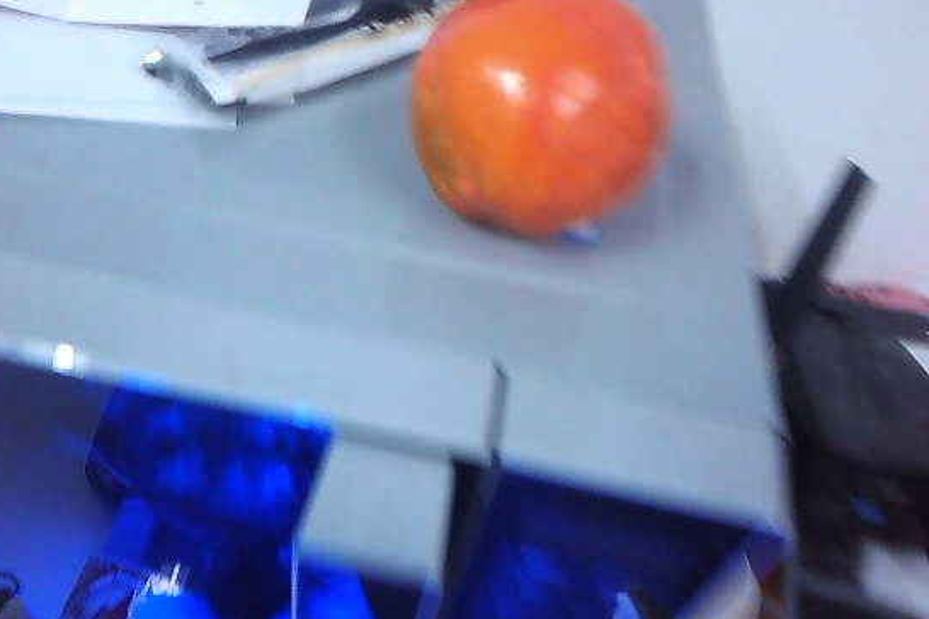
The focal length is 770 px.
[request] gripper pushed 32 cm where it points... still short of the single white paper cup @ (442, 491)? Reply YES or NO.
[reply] I can't find the single white paper cup in this picture.
